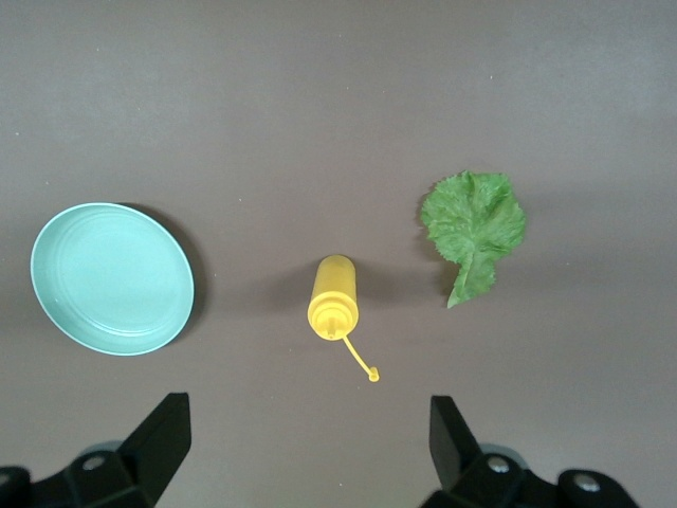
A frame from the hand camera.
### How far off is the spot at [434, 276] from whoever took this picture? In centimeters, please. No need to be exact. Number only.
51

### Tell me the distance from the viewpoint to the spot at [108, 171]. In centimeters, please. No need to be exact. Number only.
48

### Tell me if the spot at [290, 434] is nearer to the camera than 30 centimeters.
No.

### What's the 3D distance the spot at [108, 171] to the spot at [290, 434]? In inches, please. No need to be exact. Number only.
17

